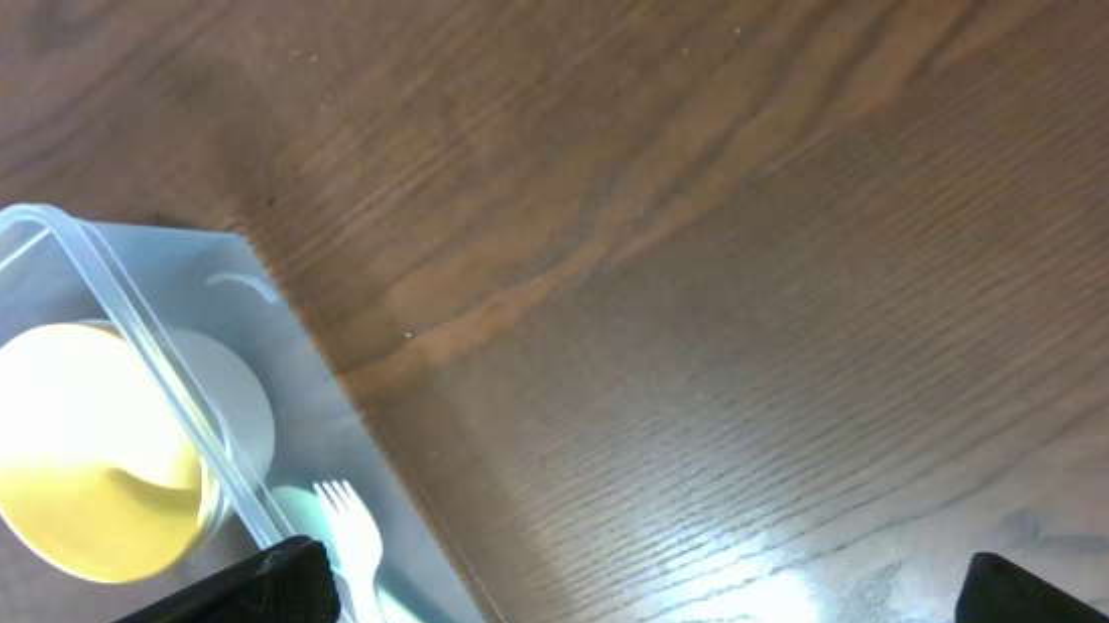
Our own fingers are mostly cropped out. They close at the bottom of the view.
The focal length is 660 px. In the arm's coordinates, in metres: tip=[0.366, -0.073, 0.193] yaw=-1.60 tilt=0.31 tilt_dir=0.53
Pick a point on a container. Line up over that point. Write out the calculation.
Container: pixel (420, 535)
Going straight down, the gripper lands at: (716, 364)
Gap right in the picture ≈ -0.151 m
Gap up in the picture ≈ -0.095 m
Picture right, in the arm's axes = (cos(yaw), sin(yaw)) = (cos(-1.60), sin(-1.60)) = (-0.029, -1.000)
Picture up, in the arm's axes = (-sin(yaw), cos(yaw)) = (1.000, -0.029)
Move = gap right × picture right + gap up × picture up = -0.151 × (-0.029, -1.000) + (-0.095) × (1.000, -0.029) = (-0.091, 0.154) m
Goal = tip + move = (0.366, -0.073) + (-0.091, 0.154) = (0.275, 0.081) m
Distance to move = √((-0.091)² + 0.154²) = 0.179 m
Lined up already (within 0.02 m)? 0.179 ≥ 0.02, so no
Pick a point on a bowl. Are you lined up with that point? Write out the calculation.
Bowl: pixel (89, 474)
Going straight down, the gripper lands at: (716, 364)
Gap right in the picture ≈ -0.298 m
Gap up in the picture ≈ -0.057 m
Picture right, in the arm's axes = (cos(yaw), sin(yaw)) = (cos(-1.60), sin(-1.60)) = (-0.029, -1.000)
Picture up, in the arm's axes = (-sin(yaw), cos(yaw)) = (1.000, -0.029)
Move = gap right × picture right + gap up × picture up = -0.298 × (-0.029, -1.000) + (-0.057) × (1.000, -0.029) = (-0.048, 0.300) m
Goal = tip + move = (0.366, -0.073) + (-0.048, 0.300) = (0.318, 0.227) m
Distance to move = √((-0.048)² + 0.300²) = 0.304 m
Lined up (within 0.02 m)? 0.304 ≥ 0.02, so no
